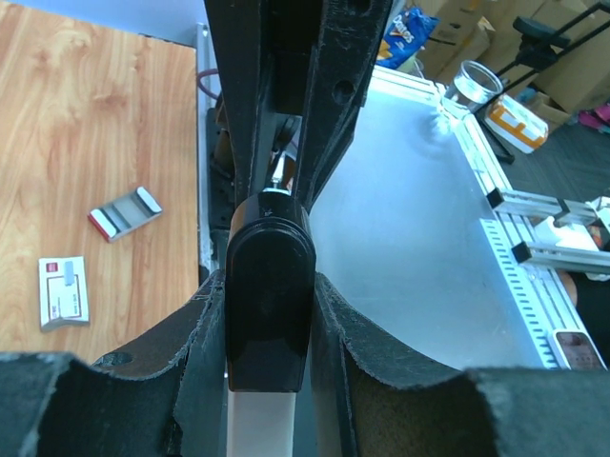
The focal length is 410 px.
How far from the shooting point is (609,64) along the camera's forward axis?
2818 millimetres

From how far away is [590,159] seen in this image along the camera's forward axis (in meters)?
3.179

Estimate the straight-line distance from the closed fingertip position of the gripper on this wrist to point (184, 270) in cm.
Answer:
31.0

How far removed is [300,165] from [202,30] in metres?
0.616

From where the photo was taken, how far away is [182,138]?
0.535 metres

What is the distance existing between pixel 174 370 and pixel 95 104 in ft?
1.760

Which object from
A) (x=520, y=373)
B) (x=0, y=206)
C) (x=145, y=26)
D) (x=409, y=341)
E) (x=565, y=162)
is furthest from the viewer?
(x=565, y=162)

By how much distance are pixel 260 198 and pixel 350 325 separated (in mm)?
57

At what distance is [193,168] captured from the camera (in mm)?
516

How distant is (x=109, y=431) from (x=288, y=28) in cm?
16.1

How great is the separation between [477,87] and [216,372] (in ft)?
2.686

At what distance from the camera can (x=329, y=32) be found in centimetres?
14.7

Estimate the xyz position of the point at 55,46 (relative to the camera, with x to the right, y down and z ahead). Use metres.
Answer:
(-0.337, -0.247, 0.529)

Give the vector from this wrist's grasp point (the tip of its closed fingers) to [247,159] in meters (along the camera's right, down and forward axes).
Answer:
(-0.012, -0.048, 0.027)

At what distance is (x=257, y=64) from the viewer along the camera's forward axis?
0.156 metres

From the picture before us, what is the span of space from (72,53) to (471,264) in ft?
2.109

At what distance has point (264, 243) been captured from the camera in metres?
0.120

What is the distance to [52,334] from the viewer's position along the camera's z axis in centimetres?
34.7

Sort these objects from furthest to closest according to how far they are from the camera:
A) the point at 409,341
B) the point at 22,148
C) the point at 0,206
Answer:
1. the point at 409,341
2. the point at 22,148
3. the point at 0,206

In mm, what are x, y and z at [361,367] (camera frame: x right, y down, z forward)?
(9, 24, 70)

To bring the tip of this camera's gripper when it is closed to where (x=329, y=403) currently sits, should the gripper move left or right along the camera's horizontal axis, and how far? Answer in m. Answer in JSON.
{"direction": "right", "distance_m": 0.019}

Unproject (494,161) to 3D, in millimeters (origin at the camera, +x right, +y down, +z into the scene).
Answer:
(365, -130, 826)

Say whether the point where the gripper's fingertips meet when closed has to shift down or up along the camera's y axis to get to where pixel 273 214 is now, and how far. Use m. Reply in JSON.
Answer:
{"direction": "up", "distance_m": 0.023}

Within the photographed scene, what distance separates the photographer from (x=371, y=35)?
0.481 feet

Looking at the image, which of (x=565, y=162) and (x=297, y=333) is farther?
(x=565, y=162)

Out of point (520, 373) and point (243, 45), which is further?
point (243, 45)

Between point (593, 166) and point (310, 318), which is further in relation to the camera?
point (593, 166)
